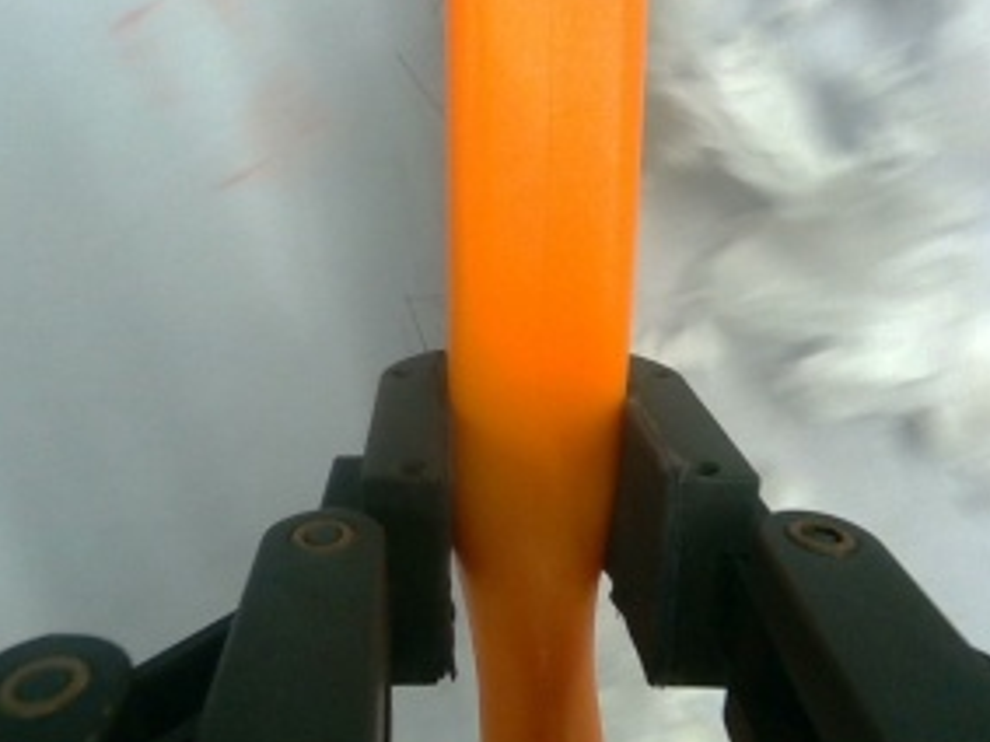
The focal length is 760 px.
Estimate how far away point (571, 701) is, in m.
0.10
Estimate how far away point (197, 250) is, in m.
0.16
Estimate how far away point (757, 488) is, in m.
0.08
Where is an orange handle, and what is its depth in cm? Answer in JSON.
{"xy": [543, 8], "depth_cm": 7.9}
